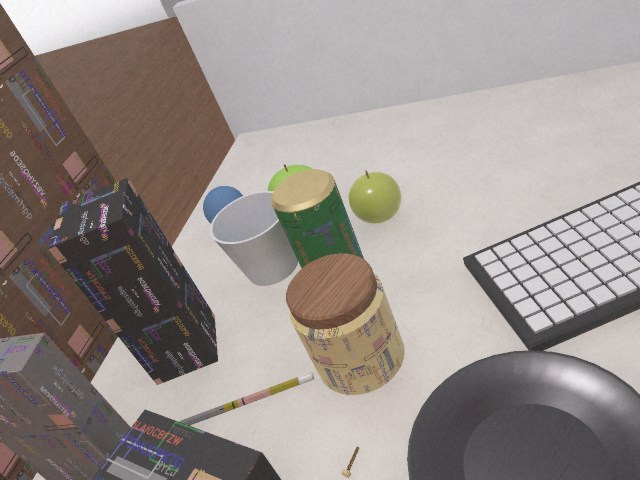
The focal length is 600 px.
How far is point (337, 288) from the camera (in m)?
0.481
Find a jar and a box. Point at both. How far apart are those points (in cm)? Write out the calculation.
Jar: pixel (345, 323), depth ≈ 46.6 cm
Box: pixel (135, 280), depth ≈ 53.3 cm
Offset in the image plane ≈ 18.7 cm
Depth offset = 53.3 - 46.6 = 6.7 cm
Distance = √(offset in the image plane² + depth offset²) = √(18.7² + 6.7²) = 19.9 cm
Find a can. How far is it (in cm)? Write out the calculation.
Pixel: (314, 216)
Opposite edges: (285, 232), (345, 209)
Size in pixels = √((345 - 285)² + (232 - 209)²) = 64 px
Physical size ≈ 6.3 cm
Distance = focal length · physical size / size in pixels = 600 · 6.3 / 64 = 59.1 cm
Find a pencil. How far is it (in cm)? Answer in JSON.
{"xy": [249, 399], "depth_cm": 55.0}
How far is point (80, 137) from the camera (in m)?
1.099
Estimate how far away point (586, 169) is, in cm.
65.2
